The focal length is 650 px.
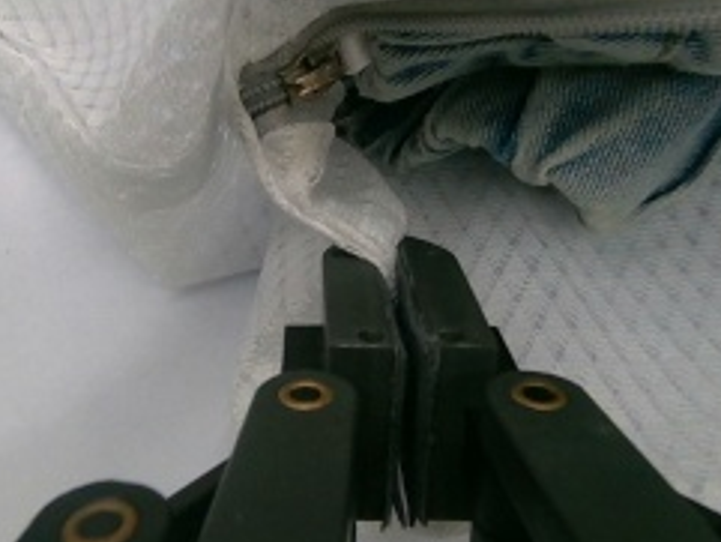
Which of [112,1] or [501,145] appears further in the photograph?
[112,1]

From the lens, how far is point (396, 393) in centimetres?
7.9

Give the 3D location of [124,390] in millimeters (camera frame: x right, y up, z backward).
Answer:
(-49, -25, -132)

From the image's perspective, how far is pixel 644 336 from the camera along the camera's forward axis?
4.74 inches

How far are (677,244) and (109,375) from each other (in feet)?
0.40

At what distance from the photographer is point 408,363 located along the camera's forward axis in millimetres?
83

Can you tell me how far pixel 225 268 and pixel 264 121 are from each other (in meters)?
0.05

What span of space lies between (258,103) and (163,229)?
4.0 cm

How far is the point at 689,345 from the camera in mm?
122

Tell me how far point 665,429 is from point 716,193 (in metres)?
0.06

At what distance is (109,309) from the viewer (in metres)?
0.14

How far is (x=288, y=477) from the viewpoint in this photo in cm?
5.9

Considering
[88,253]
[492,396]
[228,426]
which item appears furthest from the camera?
[88,253]

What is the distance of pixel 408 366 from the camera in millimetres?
82

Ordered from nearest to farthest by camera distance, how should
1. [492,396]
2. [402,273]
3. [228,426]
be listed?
1. [492,396]
2. [402,273]
3. [228,426]

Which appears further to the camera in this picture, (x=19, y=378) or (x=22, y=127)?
(x=22, y=127)

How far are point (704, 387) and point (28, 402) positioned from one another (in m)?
0.13

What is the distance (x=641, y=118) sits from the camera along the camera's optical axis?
0.303ft

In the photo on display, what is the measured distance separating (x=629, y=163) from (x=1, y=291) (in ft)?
0.43

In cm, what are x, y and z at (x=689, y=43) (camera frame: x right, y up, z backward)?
(3.8, 2.7, -7.7)

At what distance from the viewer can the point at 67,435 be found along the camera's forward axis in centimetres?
12.8

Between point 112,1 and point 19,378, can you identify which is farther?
point 112,1

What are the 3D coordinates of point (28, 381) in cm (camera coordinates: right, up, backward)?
(-7.0, -2.3, -13.3)
